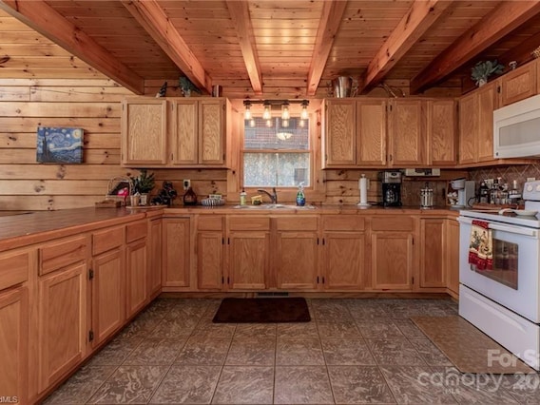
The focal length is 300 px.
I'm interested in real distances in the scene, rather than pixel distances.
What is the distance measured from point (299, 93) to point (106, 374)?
11.0 ft

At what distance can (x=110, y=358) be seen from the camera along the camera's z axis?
2.07 metres

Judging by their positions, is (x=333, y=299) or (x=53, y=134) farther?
(x=53, y=134)

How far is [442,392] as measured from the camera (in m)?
1.67

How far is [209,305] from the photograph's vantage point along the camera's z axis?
3.01 metres

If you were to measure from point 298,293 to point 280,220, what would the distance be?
0.81 metres

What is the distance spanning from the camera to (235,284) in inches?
124

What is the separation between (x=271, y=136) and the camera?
3.87m

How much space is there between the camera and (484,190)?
10.6 feet

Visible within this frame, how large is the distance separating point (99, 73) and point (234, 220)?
2512 millimetres

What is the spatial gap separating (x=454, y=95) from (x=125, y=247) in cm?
402

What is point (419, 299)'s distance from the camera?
3.08 meters

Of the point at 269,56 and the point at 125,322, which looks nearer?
the point at 125,322

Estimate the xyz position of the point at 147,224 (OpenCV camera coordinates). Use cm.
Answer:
(-114, 21, 284)

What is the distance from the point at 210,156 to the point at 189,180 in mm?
562

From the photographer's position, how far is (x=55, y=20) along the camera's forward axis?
2.44 m

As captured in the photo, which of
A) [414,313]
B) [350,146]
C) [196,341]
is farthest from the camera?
[350,146]

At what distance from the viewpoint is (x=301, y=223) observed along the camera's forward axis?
3112 mm

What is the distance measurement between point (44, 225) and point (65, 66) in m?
2.71

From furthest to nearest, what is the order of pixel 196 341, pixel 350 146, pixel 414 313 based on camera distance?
pixel 350 146 > pixel 414 313 > pixel 196 341

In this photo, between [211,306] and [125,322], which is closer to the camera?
[125,322]

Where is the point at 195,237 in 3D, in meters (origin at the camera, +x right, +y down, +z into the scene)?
(-0.78, 0.36, 3.17)

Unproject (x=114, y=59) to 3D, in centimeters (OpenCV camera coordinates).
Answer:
(-168, -155, 331)
